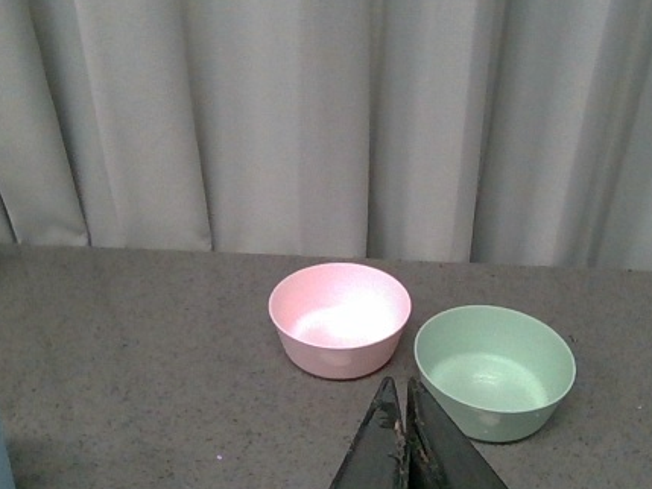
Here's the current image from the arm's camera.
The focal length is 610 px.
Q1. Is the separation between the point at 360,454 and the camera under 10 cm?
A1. yes

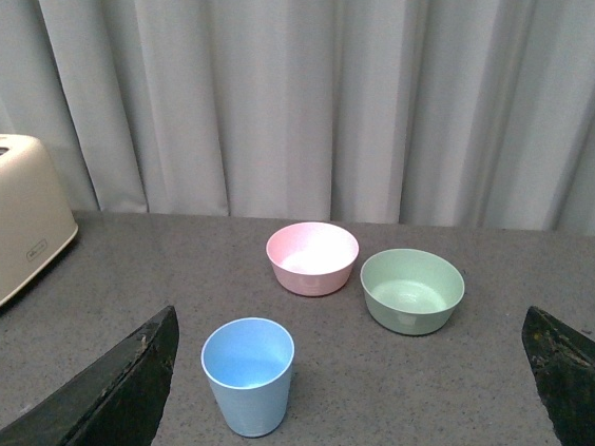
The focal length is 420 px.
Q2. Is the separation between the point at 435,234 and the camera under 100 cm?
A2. yes

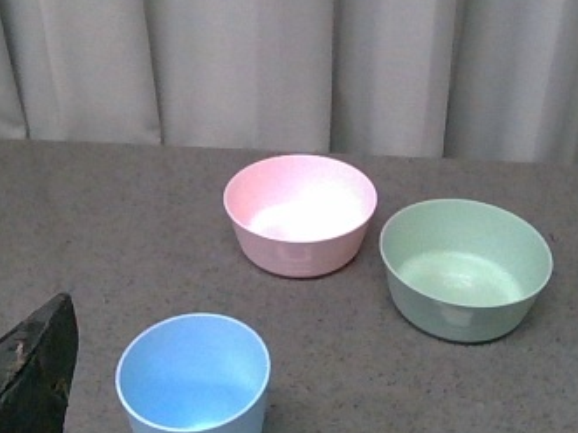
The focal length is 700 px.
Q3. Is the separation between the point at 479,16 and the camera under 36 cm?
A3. no

